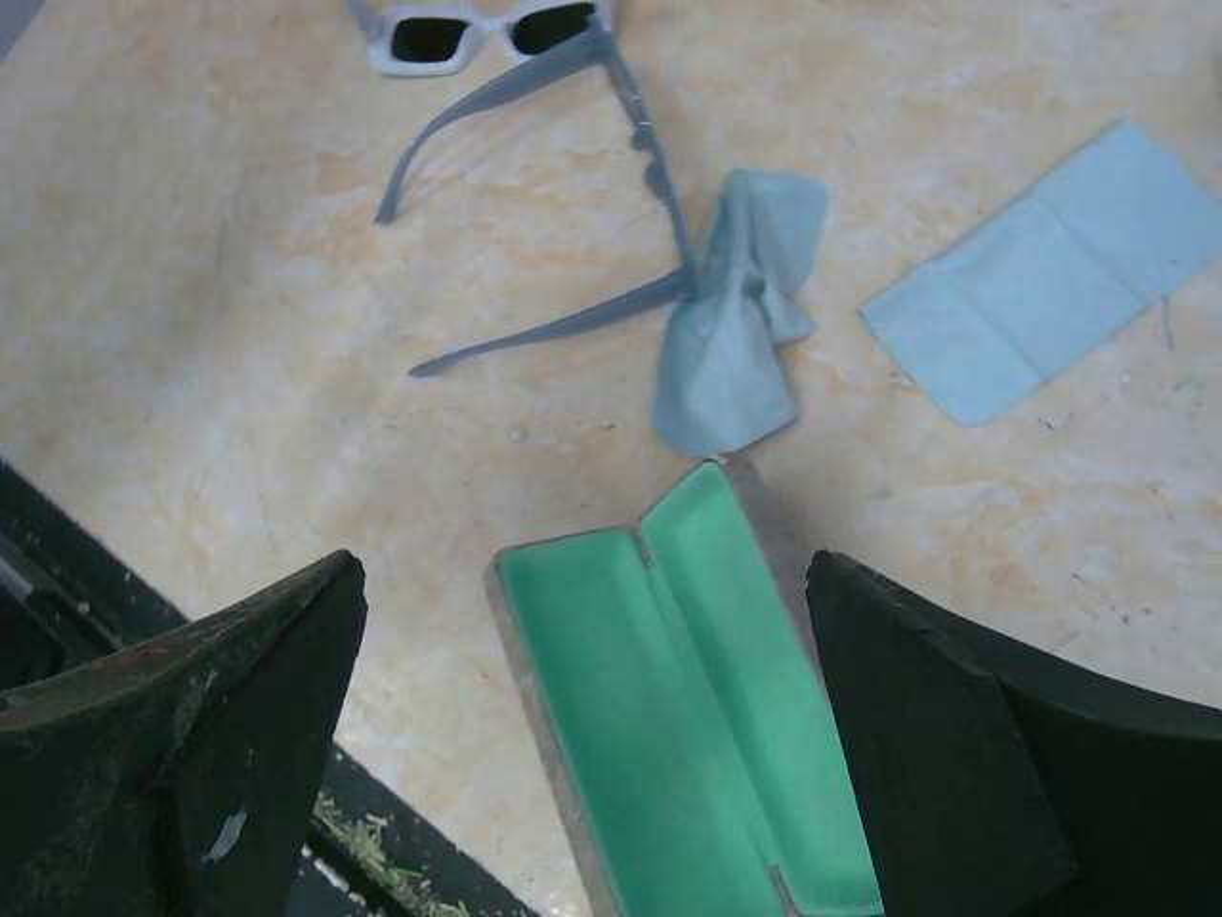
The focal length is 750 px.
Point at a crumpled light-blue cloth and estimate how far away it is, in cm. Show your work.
Pixel: (737, 316)
Edge pixels: (681, 303), (812, 330)
Apparent span = √((812 - 681)² + (330 - 303)²) = 134 px
True span ≈ 5.9 cm
Distance from the camera = focal length · true span / apparent span = 750 · 5.9 / 134 = 33.0 cm
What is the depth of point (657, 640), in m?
0.297
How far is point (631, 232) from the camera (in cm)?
36.4
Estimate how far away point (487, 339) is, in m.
0.370
